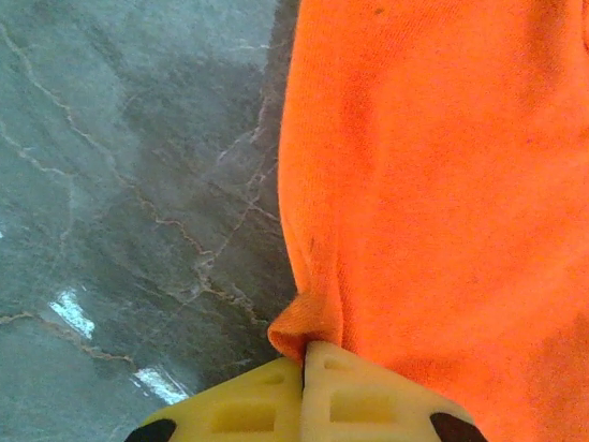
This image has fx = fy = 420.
Point 341,68 is at a depth of four inches.
Point 31,132 is at a depth of three inches.
Point 325,229 is at a depth of four inches.
Point 542,117 is at a depth of four inches.
Point 151,98 is at a depth of three inches.
